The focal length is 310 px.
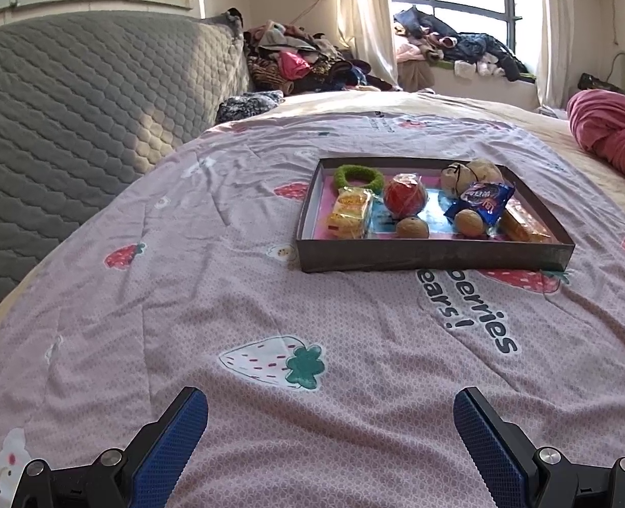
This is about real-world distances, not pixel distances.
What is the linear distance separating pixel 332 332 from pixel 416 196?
0.610ft

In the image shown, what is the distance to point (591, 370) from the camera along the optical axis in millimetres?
154

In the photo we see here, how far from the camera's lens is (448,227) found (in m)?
0.340

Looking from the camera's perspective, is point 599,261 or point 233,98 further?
point 233,98

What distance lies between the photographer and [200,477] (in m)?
0.139

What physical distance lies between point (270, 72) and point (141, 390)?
70.55 inches

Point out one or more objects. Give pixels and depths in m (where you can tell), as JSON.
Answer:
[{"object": "green ring", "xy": [359, 173]}, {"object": "blue packet", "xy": [484, 201], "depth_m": 0.316}, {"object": "dark shallow tray", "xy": [433, 256], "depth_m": 0.284}, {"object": "small plush bear", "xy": [471, 173], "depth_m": 0.374}, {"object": "orange snack pack", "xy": [524, 225], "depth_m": 0.287}, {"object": "pink strawberry-print bedspread", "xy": [339, 462], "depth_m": 0.144}]

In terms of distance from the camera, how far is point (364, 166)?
1.550 feet

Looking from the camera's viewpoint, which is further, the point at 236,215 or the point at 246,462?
the point at 236,215

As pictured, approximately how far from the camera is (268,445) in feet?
0.512

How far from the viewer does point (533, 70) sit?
2064 mm

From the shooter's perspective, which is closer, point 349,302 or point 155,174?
point 349,302

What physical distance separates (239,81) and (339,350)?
5.196 ft

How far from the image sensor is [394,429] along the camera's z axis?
0.157 meters

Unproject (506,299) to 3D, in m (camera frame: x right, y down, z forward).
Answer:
(0.174, 0.035, 0.242)

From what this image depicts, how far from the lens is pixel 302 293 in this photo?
27.5 centimetres

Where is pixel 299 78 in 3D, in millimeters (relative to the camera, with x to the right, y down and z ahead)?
(-90, -1007, 1591)

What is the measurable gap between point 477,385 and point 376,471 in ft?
0.290
